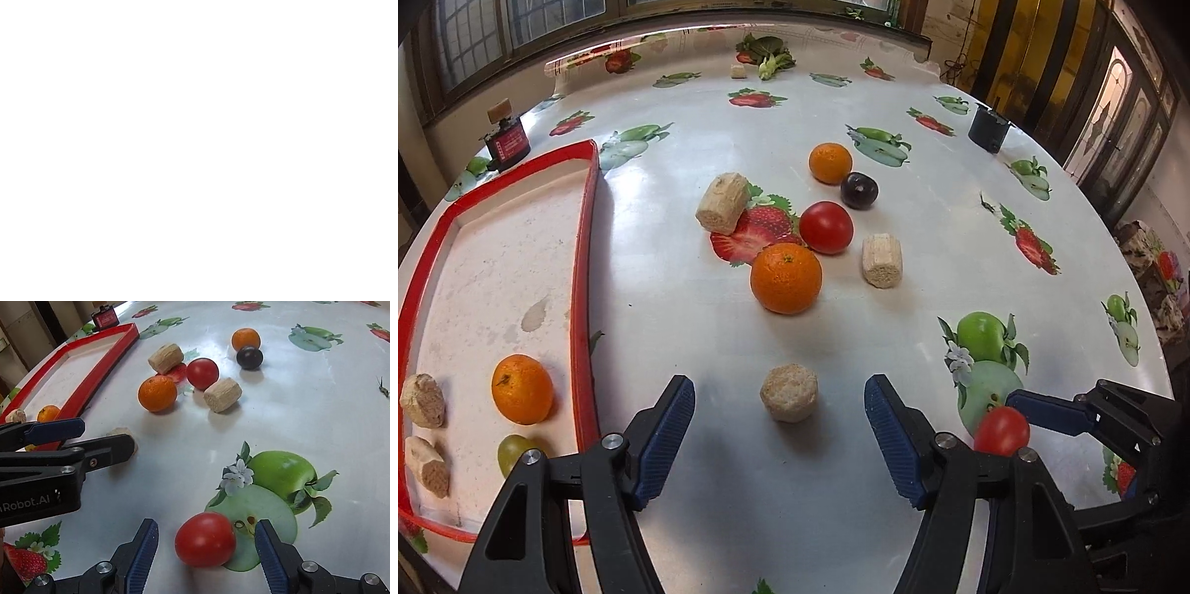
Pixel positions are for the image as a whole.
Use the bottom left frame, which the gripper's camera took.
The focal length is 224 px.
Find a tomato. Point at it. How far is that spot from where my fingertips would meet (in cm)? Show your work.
Where the fingertips would meet: at (207, 527), depth ~ 12.9 cm
Tomato: at (205, 538), depth ~ 10.7 cm
Ahead = object depth - fingertip depth = 10.7 - 12.9 = -2.2 cm
Right of the fingertips ~ -0.1 cm
Down from the fingertips ~ 0.0 cm
Straight-line distance = sqrt(ahead**2 + right**2 + down**2) = sqrt((-2.2)**2 + (-0.1)**2 + 0.0**2) = 2.2 cm
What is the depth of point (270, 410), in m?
0.18
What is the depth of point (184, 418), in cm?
19.5
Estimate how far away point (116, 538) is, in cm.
14.4
